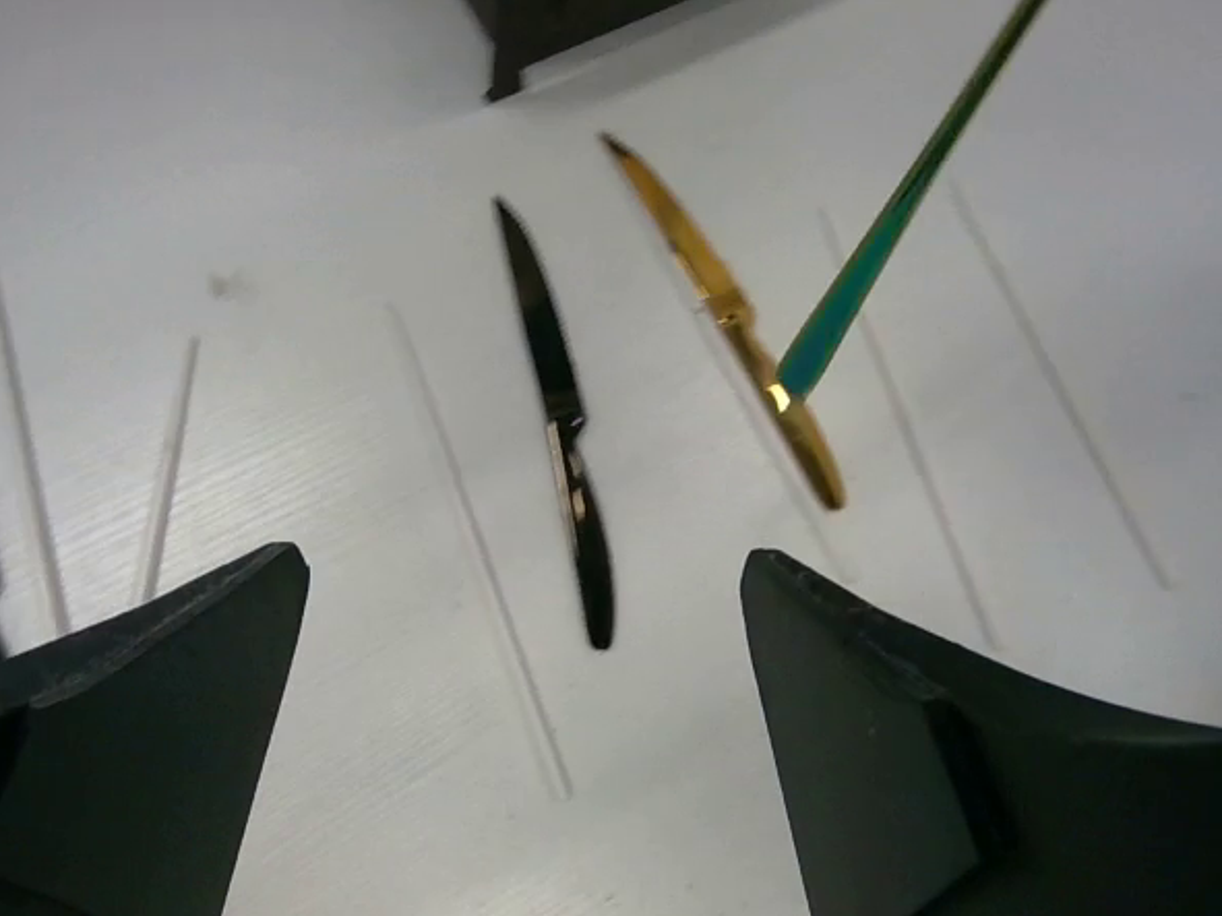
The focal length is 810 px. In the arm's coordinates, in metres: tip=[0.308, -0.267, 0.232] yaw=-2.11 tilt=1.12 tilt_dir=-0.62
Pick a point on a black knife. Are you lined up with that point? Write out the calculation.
Black knife: at (563, 402)
Going straight down, the gripper lands at: (463, 619)
Error right in the image ≈ 0.042 m
Error up in the image ≈ 0.099 m
Image right, in the arm's axes = (cos(yaw), sin(yaw)) = (cos(-2.11), sin(-2.11)) = (-0.513, -0.858)
Image up, in the arm's axes = (-sin(yaw), cos(yaw)) = (0.858, -0.513)
Move = error right × image right + error up × image up = 0.042 × (-0.513, -0.858) + 0.099 × (0.858, -0.513) = (0.063, -0.087) m
New position = tip + move = (0.308, -0.267) + (0.063, -0.087) = (0.371, -0.354) m
Distance to move = √(0.063² + (-0.087)²) = 0.107 m
Lined up (within 0.02 m)? 0.107 ≥ 0.02, so no
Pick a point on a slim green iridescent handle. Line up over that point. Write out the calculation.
Slim green iridescent handle: at (883, 236)
Going straight down, the gripper lands at: (463, 619)
Error right in the image ≈ 0.206 m
Error up in the image ≈ 0.193 m
Image right, in the arm's axes = (cos(yaw), sin(yaw)) = (cos(-2.11), sin(-2.11)) = (-0.513, -0.858)
Image up, in the arm's axes = (-sin(yaw), cos(yaw)) = (0.858, -0.513)
Move = error right × image right + error up × image up = 0.206 × (-0.513, -0.858) + 0.193 × (0.858, -0.513) = (0.060, -0.276) m
New position = tip + move = (0.308, -0.267) + (0.060, -0.276) = (0.368, -0.543) m
Distance to move = √(0.060² + (-0.276)²) = 0.282 m
Lined up before moving (within 0.02 m)? 0.282 ≥ 0.02, so no
